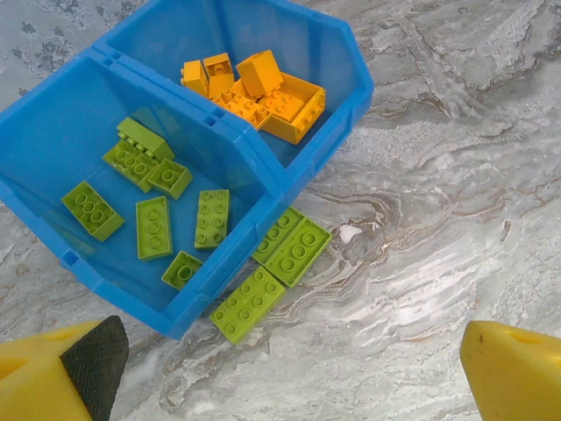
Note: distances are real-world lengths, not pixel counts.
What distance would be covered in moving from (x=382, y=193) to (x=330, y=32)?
164 mm

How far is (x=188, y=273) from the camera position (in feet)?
1.041

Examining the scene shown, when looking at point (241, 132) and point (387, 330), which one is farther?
point (387, 330)

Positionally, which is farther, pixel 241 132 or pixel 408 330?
pixel 408 330

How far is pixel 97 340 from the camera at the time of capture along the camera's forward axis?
82mm

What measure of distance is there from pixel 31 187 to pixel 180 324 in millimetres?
219

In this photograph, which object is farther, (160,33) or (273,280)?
(160,33)

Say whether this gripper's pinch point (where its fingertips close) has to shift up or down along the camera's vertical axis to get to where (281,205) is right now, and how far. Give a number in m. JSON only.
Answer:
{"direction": "up", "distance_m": 0.040}

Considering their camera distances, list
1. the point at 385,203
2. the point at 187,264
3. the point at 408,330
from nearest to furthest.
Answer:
the point at 408,330 < the point at 187,264 < the point at 385,203

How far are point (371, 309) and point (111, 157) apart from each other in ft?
1.047

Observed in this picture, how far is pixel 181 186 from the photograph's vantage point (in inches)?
14.45

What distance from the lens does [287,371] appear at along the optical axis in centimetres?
29.0

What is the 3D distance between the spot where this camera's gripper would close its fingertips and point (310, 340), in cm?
22.2

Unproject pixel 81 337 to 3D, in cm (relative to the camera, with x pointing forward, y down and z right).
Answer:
(7.8, 2.9, -4.6)

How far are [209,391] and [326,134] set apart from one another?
251 millimetres

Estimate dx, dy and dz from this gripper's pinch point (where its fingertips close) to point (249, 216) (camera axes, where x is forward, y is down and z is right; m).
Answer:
(0.203, -0.031, -0.032)

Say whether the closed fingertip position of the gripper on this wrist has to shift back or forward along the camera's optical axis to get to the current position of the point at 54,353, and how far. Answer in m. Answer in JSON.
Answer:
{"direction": "back", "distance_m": 0.022}

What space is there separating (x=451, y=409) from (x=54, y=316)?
1.196 ft

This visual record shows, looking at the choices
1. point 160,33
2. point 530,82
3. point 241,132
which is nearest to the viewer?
point 241,132

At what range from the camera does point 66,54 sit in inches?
18.20

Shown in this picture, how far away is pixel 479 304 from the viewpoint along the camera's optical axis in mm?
299

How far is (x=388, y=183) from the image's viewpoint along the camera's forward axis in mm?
362

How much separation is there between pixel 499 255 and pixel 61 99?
442 mm

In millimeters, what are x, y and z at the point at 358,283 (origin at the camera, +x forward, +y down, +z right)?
(318, 67, 68)

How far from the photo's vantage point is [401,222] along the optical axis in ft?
1.117

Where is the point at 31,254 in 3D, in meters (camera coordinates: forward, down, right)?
(0.364, 0.047, -0.271)

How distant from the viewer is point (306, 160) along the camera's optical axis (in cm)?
31.8
